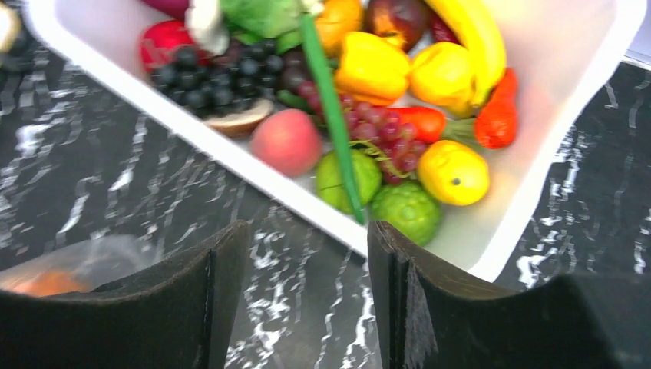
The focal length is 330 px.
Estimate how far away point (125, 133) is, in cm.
39.4
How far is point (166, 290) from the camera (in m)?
0.07
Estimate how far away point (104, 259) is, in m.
0.38
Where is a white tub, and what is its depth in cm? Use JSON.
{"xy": [568, 36], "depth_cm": 30.7}
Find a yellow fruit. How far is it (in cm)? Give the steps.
Location: (453, 168)
Edges: (425, 153), (484, 195)
Apparent size = √((484 − 425)² + (195 − 153)²) = 72 px
Real size ≈ 6.6 cm
Depth = focal length × real size ÷ apparent size = 330 × 6.6 ÷ 72 = 30.2 cm
